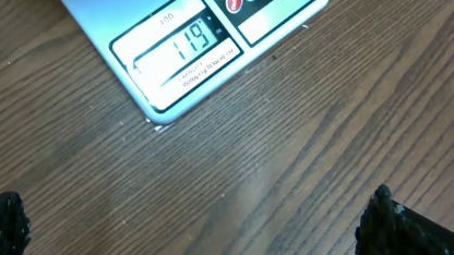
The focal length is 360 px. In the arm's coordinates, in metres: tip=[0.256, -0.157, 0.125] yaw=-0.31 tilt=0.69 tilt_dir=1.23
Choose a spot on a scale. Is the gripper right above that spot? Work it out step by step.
Scale: at (181, 11)
Going straight down, the gripper lands at: (193, 190)
Offset right in the picture ~ -0.010 m
Offset up in the picture ~ 0.112 m
Picture right, in the arm's axes = (cos(yaw), sin(yaw)) = (cos(-0.31), sin(-0.31)) = (0.952, -0.305)
Picture up, in the arm's axes = (-sin(yaw), cos(yaw)) = (0.305, 0.952)
Move = offset right * picture right + offset up * picture up = -0.010 * (0.952, -0.305) + 0.112 * (0.305, 0.952) = (0.025, 0.110) m
New position = tip + move = (0.256, -0.157) + (0.025, 0.110) = (0.281, -0.047) m
Distance to move = sqrt(0.025**2 + 0.110**2) = 0.113 m
Lined up (within 0.02 m)? 0.113 >= 0.02, so no
